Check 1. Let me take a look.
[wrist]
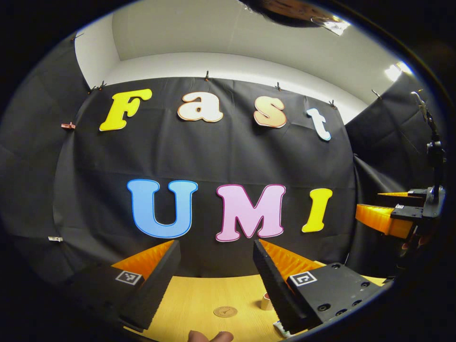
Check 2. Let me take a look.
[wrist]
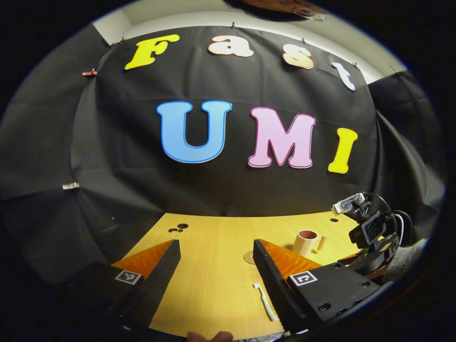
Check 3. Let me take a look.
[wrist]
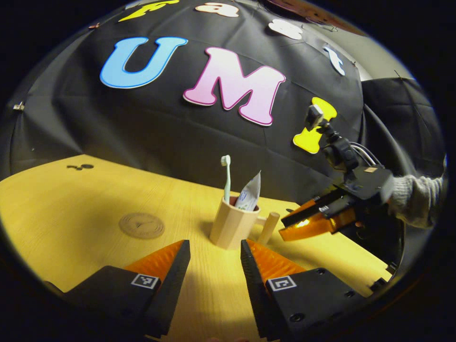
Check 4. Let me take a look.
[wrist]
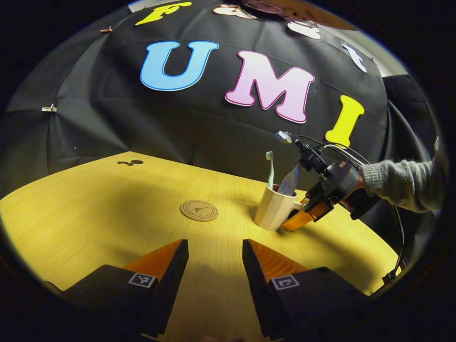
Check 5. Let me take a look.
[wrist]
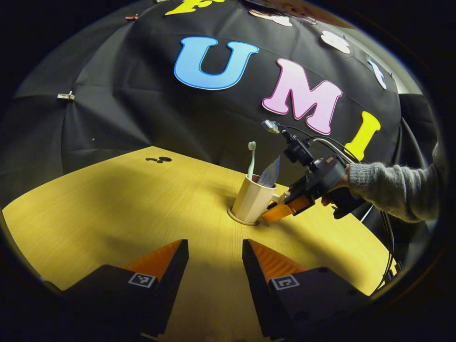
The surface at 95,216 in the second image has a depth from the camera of 20.7 inches.
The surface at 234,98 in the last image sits 21.6 inches from the camera.
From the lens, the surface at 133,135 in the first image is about 25.7 inches away.
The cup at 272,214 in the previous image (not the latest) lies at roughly 12.2 inches from the camera.
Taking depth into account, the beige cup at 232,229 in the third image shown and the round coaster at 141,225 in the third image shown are 7.1 inches apart.
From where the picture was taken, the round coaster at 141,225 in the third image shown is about 9.8 inches away.
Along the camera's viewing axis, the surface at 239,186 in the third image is 26.5 inches out.
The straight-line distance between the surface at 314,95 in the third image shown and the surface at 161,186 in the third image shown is 31.5 inches.
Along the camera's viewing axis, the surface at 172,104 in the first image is 28.6 inches out.
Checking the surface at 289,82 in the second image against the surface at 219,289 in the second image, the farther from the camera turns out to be the surface at 289,82 in the second image.
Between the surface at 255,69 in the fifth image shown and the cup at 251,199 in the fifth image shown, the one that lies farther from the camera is the surface at 255,69 in the fifth image shown.
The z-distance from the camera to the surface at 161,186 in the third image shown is 19.0 inches.
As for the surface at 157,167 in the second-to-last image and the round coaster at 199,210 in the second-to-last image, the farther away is the surface at 157,167 in the second-to-last image.
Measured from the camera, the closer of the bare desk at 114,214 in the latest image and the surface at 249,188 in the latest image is the bare desk at 114,214 in the latest image.
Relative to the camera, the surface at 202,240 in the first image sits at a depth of 26.1 inches.
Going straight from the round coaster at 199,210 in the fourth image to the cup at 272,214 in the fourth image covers 6.6 inches.
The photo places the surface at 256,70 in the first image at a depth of 40.7 inches.
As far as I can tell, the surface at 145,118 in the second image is 23.8 inches from the camera.
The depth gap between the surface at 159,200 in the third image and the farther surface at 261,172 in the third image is 10.9 inches.
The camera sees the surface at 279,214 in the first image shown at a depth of 28.9 inches.
